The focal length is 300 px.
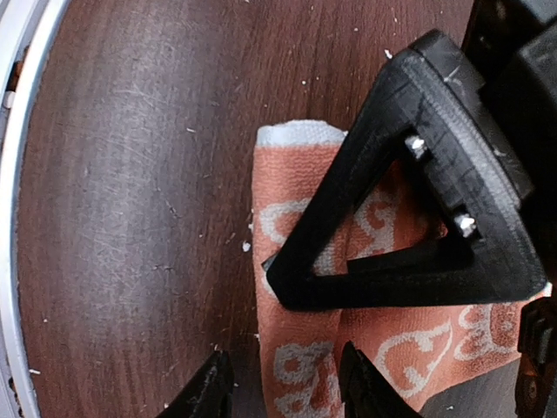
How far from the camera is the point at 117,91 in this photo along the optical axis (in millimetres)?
98

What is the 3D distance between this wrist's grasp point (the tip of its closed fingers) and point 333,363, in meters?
0.021

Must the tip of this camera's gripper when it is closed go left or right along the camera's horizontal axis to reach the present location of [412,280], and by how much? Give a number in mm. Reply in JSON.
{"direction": "right", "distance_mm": 31}

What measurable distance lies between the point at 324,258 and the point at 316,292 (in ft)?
0.037

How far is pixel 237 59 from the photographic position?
10.8cm

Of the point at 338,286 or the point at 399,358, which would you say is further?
the point at 399,358

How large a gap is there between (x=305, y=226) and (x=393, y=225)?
4.8cm

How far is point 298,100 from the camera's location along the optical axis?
4.49 inches

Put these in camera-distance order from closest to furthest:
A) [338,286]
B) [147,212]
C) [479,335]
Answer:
[338,286] → [147,212] → [479,335]

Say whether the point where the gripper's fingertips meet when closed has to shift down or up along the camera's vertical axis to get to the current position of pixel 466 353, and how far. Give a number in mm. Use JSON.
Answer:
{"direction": "down", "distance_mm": 24}

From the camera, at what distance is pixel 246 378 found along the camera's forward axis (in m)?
0.113

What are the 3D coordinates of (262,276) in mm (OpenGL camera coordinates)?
(-7, -23, -96)

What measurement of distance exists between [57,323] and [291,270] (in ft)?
0.344

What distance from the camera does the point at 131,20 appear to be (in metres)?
0.097

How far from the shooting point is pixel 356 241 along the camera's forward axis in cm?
11.0

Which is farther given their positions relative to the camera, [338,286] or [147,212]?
[147,212]

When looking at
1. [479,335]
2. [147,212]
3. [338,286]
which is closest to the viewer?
[338,286]

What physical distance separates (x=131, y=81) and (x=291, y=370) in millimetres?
124

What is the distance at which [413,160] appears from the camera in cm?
6.5

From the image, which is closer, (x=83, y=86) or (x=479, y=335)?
(x=83, y=86)

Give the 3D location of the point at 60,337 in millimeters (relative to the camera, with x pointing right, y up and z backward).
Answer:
(-97, -57, -95)

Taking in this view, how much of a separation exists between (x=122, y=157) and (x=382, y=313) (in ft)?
0.396

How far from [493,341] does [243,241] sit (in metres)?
0.145

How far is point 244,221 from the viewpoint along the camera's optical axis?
0.111 m

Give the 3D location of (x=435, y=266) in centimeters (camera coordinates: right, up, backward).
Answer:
(4.0, -1.6, -6.9)

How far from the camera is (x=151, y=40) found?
3.94 inches

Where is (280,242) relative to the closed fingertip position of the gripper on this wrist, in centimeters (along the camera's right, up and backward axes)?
(-0.2, 4.3, -0.2)
